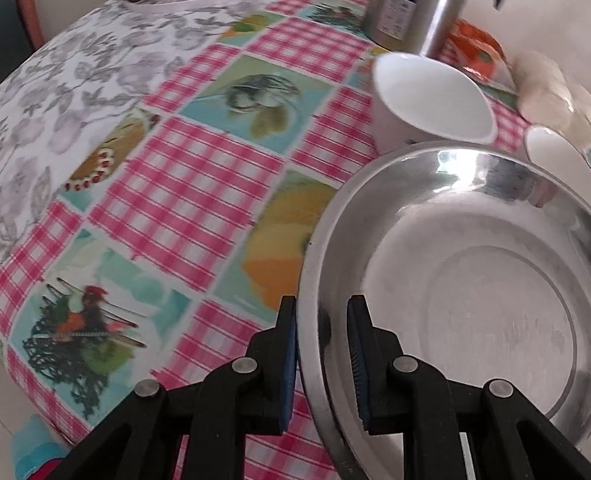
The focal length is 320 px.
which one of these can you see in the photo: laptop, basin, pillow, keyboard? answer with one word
basin
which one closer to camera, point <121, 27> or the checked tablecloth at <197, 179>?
the checked tablecloth at <197, 179>
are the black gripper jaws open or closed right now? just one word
open
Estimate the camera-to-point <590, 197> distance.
8.1 in
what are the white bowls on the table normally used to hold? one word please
food
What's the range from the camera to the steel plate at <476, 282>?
5.7 in
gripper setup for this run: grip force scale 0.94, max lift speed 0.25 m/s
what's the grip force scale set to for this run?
it's set to 0.94
